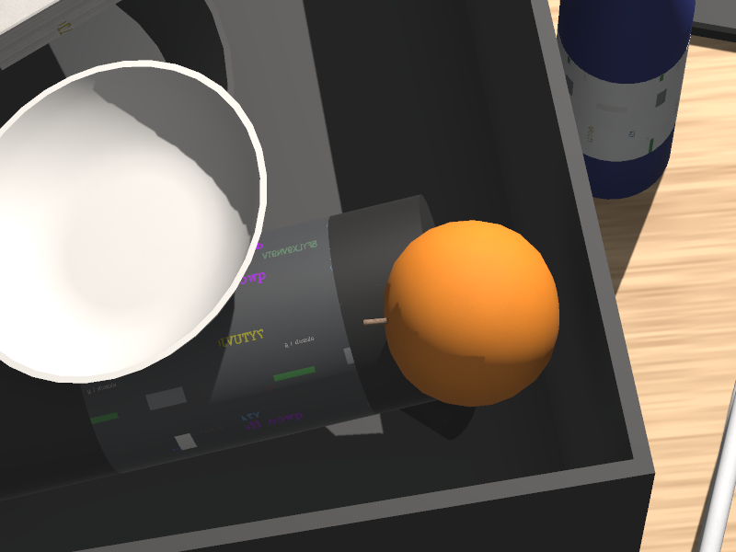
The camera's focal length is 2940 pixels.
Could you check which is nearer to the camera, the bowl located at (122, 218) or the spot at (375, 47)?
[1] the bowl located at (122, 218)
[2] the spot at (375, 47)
1

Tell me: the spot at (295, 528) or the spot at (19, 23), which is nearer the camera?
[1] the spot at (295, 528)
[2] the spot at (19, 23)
1

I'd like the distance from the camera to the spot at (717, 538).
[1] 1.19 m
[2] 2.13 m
1

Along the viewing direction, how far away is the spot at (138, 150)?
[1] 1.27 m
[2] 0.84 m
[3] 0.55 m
1

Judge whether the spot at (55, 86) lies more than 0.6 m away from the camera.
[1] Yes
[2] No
1

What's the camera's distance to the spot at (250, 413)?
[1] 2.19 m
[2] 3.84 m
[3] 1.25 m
3

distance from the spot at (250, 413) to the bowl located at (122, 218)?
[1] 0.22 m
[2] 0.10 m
2

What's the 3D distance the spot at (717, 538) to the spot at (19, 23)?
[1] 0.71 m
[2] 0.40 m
2

